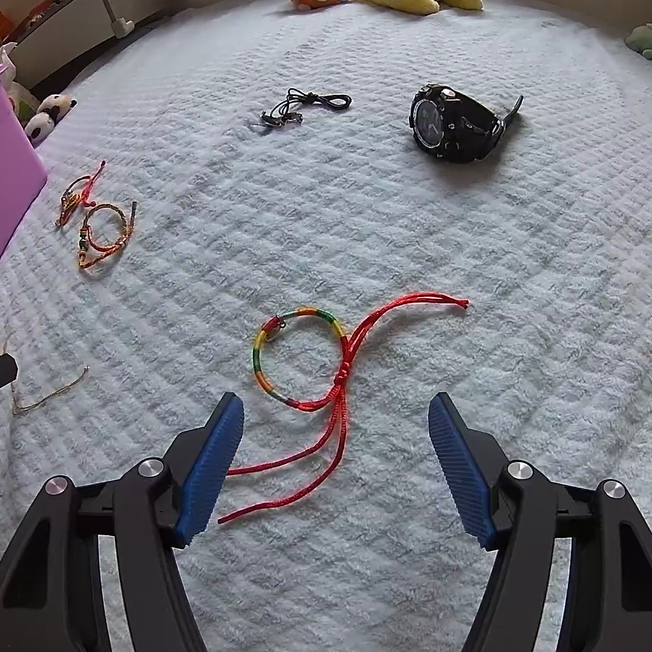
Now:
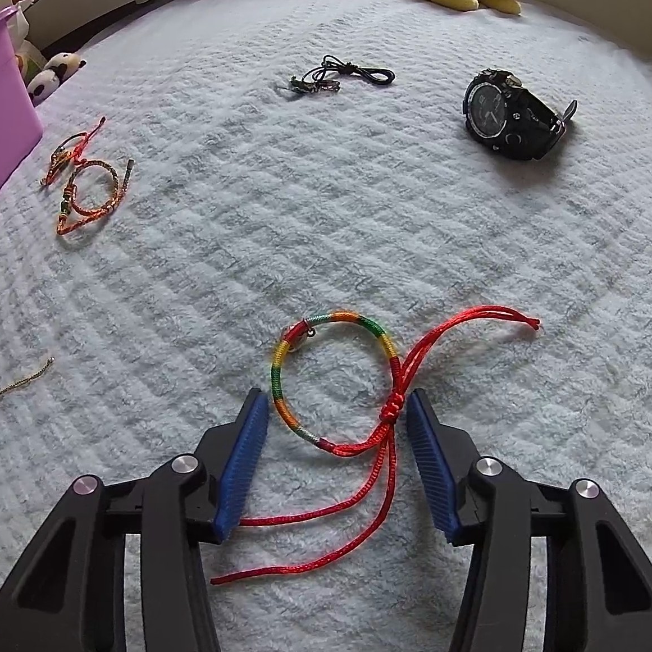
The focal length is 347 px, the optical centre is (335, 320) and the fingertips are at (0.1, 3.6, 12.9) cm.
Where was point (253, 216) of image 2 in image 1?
[236, 242]
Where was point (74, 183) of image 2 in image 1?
[88, 224]
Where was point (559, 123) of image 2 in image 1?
[499, 123]
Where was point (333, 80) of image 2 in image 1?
[297, 112]
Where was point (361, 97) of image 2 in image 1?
[322, 124]
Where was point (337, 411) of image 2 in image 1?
[305, 382]
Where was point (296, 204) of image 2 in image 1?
[268, 229]
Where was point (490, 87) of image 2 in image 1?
[428, 103]
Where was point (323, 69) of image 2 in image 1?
[287, 103]
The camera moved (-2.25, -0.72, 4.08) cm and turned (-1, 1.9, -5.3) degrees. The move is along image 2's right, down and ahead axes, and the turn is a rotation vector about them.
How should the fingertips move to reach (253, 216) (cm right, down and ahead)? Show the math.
Match in image 1: (236, 242)
Lens distortion: small
Without the rotation = (236, 242) rotated by (1, -1.9, 5.3) degrees = (231, 225)
Disparity in x = 231 − 253 = -22 px
Pixels from centre = 231 − 335 = -104 px
Depth = (focal length × move right − pixels from centre × move ahead) / disparity = (347 × (-2.25) − (-104) × 4.08) / (-22) = (-780.75 − (-424.32)) / (-22) = -356.43 / (-22) = 16.2 cm
Right of the camera ≈ -4.1 cm
Down from the camera ≈ -5.1 cm
Offset = (right, down, depth) − fingertips = (-4.1, -5.1, 16.2) − (0.1, 3.6, 12.9) = (-4.2, -8.7, 3.3) cm
If I closed now, would that point be between the fingertips? no
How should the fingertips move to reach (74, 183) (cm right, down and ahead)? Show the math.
Match in image 1: (88, 224)
Lens distortion: too large to triangulate
Depth by eye ≈ 18.5 cm
Right of the camera ≈ -19.1 cm
Down from the camera ≈ -10.0 cm
Offset = (right, down, depth) − fingertips = (-19.1, -10.0, 18.5) − (0.1, 3.6, 12.9) = (-19.2, -13.6, 5.6) cm
If I closed now, would that point be between the fingertips? no
